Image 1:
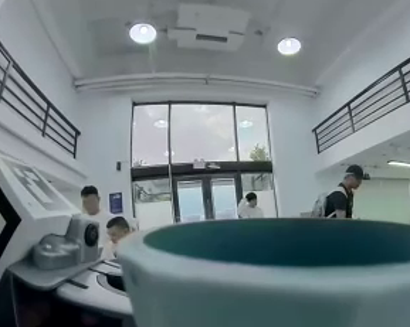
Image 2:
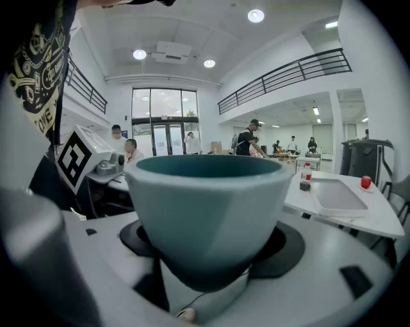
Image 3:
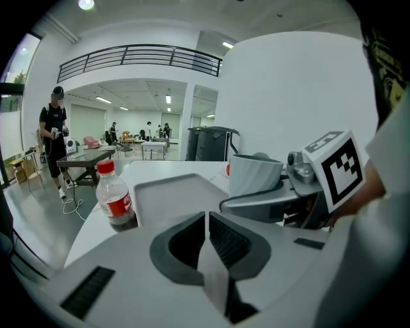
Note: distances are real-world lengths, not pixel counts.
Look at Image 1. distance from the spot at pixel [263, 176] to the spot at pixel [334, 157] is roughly 192 cm
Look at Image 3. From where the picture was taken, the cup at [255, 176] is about 11 cm away.
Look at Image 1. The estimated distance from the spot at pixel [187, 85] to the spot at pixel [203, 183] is 254 cm.
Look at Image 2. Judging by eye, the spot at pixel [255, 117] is 466 cm from the camera.
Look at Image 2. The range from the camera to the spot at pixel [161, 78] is 370 cm.
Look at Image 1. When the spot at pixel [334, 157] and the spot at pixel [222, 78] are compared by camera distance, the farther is the spot at pixel [222, 78].
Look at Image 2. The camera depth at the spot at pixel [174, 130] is 484 cm.
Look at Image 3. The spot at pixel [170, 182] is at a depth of 35 cm.
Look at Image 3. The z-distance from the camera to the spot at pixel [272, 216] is 9 cm.
